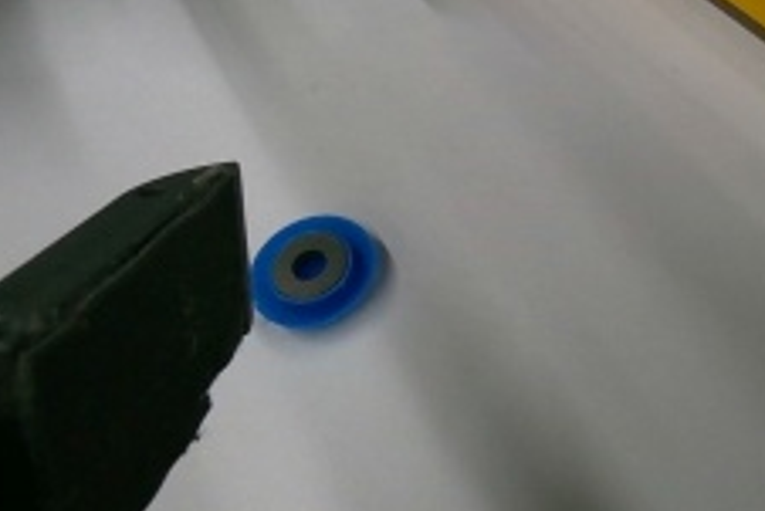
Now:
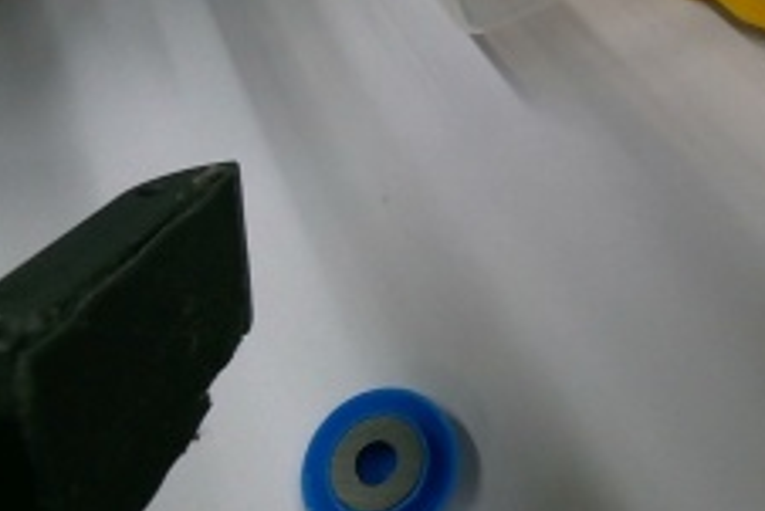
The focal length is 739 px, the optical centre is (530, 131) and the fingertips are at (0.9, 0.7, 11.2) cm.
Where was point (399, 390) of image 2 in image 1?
[332, 217]
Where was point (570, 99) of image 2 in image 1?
[473, 5]
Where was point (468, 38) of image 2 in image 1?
out of view
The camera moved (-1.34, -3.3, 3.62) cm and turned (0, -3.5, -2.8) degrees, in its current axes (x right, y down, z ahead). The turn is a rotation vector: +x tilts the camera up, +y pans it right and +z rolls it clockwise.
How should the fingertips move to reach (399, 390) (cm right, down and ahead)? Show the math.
In image 1: (332, 217)
Lens distortion: small
With the camera's turn undone = (332, 217) rotated by (0, 3.5, 2.8) degrees = (376, 207)
Parallax in y = 207 − 390 = -183 px
Pixels from centre = 207 − 131 = 76 px
Depth = (focal length × move down − pixels from centre × move ahead) / parallax = (739 × (-3.3) − 76 × 3.62) / (-183) = (-2438.7 − 275.12) / (-183) = -2713.82 / (-183) = 14.8 cm
Right of the camera = (x − centre x) × depth / focal length = (399 − 530) × 14.8 / 739 = -2.6 cm
Down from the camera = (y − centre y) × depth / focal length = (390 − 131) × 14.8 / 739 = 5.2 cm
From the fingertips = (right, down, depth) − fingertips = (-2.6, 5.2, 14.8) − (0.9, 0.7, 11.2) = (-3.5, 4.5, 3.6) cm
Between the fingers? no
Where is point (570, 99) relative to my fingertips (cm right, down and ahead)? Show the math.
In image 1: (473, 5)
Lens distortion: small
With the camera's turn undone = (473, 5) rotated by (0, 3.5, 2.8) degrees = (524, 4)
Parallax in y = 4 − 99 = -95 px
Pixels from centre = 4 − 131 = -127 px
Depth = (focal length × move down − pixels from centre × move ahead) / parallax = (739 × (-3.3) − (-127) × 3.62) / (-95) = (-2438.7 − (-459.74)) / (-95) = -1978.96 / (-95) = 20.8 cm
Right of the camera = (x − centre x) × depth / focal length = (570 − 530) × 20.8 / 739 = 1.1 cm
Down from the camera = (y − centre y) × depth / focal length = (99 − 131) × 20.8 / 739 = -0.9 cm
From the fingertips = (right, down, depth) − fingertips = (1.1, -0.9, 20.8) − (0.9, 0.7, 11.2) = (0.2, -1.6, 9.6) cm
Between the fingers? no
